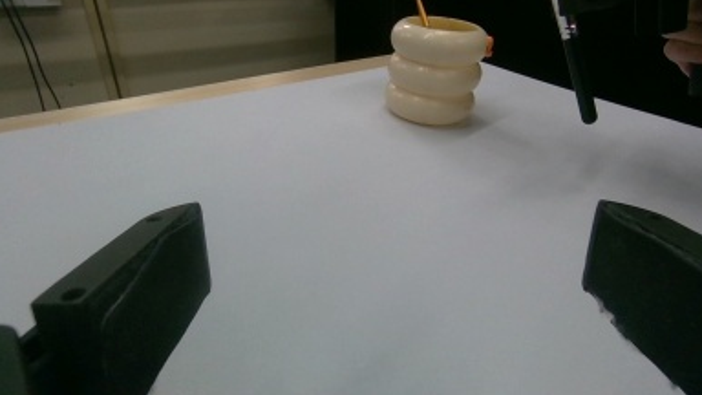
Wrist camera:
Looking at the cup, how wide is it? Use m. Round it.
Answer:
Close to 0.09 metres.
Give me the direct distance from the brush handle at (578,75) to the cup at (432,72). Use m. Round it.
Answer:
Estimated: 0.14 metres.
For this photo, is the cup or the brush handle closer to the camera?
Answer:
the brush handle
